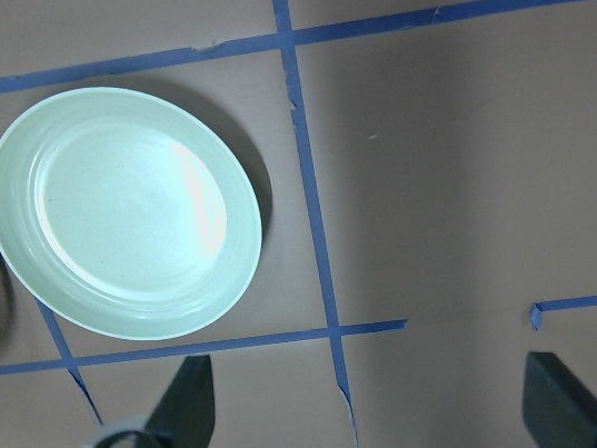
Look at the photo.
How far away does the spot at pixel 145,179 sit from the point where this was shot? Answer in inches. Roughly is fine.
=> Approximately 15 inches.
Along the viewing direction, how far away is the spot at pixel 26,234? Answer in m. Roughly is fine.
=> Approximately 0.40 meters.
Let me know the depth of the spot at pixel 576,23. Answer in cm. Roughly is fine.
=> Approximately 33 centimeters.
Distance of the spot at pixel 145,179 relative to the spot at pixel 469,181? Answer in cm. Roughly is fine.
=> Approximately 24 centimeters.
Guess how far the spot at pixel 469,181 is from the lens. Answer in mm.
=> Approximately 378 millimeters.
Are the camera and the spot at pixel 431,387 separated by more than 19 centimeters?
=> Yes.
